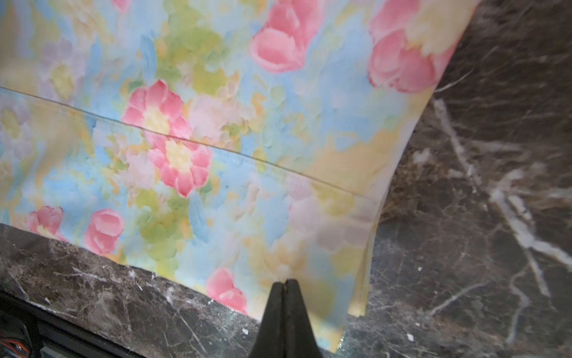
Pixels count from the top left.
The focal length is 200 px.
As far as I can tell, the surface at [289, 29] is 9.9 centimeters from the camera.
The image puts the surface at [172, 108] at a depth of 12.1 centimeters.
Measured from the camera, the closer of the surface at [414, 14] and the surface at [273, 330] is the surface at [273, 330].
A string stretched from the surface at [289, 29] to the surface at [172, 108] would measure 7.9 centimeters.
